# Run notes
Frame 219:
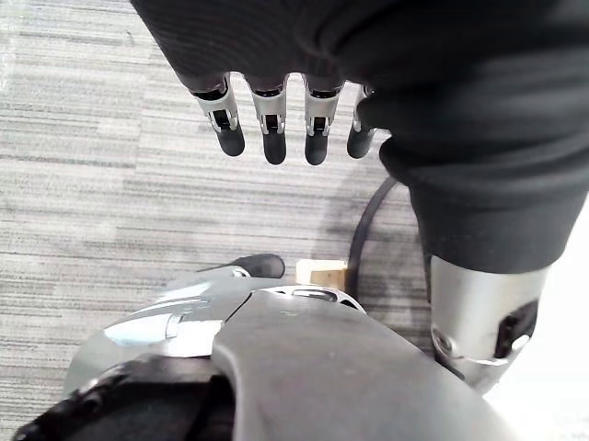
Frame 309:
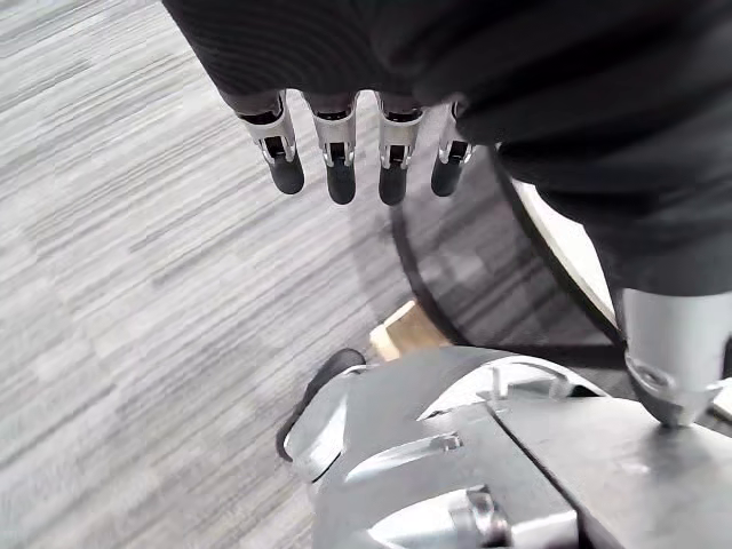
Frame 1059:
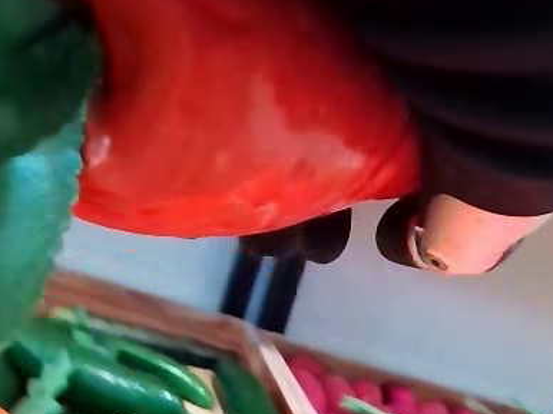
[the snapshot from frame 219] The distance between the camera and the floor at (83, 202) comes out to 53.8 centimetres.
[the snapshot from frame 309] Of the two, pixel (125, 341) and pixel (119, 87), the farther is pixel (119, 87).
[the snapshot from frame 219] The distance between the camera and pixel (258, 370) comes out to 5.8 centimetres.
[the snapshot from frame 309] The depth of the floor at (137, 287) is 53.8 centimetres.
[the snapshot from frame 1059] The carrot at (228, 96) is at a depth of 7.4 centimetres.
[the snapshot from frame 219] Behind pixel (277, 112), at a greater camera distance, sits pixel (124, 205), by 37.8 centimetres.
